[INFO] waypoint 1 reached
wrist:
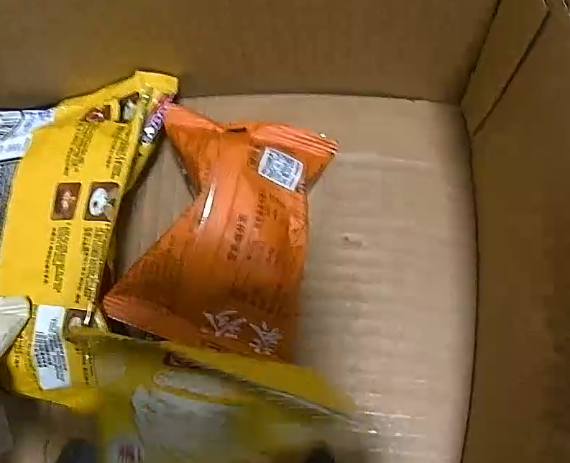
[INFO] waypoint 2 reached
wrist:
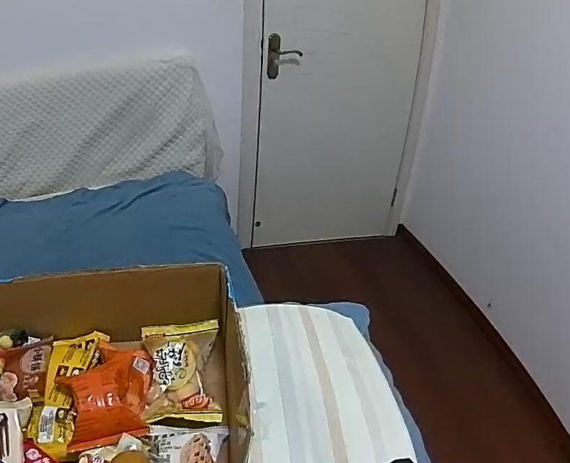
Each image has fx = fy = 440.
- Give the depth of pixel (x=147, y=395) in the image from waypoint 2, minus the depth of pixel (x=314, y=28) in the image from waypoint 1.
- 23.1 cm
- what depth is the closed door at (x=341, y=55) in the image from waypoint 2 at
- 180.2 cm
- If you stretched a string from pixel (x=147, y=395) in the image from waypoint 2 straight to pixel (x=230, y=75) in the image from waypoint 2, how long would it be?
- 151.0 cm
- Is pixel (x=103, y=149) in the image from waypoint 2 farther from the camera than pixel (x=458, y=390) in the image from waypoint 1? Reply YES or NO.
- YES
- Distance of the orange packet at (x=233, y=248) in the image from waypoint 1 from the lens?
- 16.8 cm
